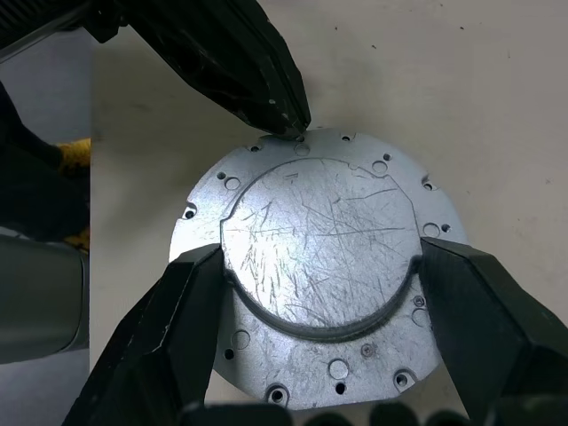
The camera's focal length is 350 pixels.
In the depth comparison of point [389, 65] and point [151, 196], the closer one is point [151, 196].
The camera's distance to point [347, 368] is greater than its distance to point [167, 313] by 0.021 metres.
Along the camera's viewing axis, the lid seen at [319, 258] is 0.096 metres out.
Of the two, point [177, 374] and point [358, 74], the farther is point [358, 74].
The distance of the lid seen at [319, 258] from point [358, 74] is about 0.123 metres.
